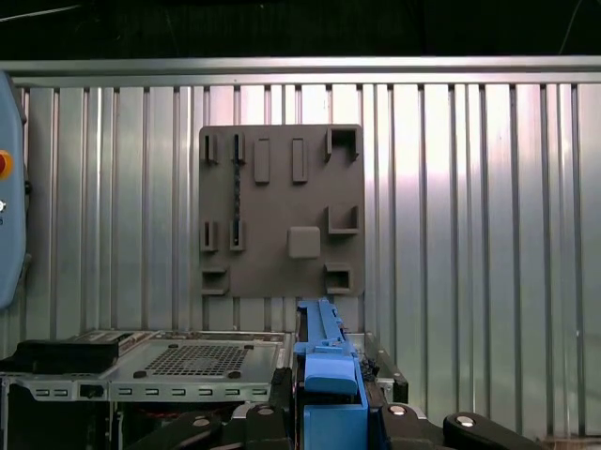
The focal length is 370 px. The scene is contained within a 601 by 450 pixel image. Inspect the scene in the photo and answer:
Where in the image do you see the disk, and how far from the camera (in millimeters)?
(319, 329), 185 millimeters

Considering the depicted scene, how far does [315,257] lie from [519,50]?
4.508 ft

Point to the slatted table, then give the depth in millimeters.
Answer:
[470, 234], 472 millimeters

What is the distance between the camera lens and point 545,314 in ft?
1.543

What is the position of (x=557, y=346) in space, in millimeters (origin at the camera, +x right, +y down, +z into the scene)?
(329, 150, 470)

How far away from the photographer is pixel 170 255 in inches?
18.59

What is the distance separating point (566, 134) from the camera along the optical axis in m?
0.475

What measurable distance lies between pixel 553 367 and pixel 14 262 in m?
0.677

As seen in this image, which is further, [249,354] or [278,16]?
[278,16]

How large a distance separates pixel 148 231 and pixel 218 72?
0.731 ft

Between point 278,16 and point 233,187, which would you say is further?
point 278,16

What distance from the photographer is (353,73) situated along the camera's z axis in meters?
0.477

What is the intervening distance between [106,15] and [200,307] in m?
1.298

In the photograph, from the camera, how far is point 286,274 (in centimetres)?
46.4

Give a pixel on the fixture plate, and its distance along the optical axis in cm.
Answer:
(282, 211), 46.3 cm

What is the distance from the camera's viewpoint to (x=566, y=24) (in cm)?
129.0

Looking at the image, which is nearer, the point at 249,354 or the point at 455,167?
the point at 249,354

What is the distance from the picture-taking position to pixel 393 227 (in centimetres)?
47.3

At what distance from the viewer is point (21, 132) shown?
44.4 cm

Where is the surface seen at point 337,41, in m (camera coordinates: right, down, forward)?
(0.129, -0.653, 1.285)
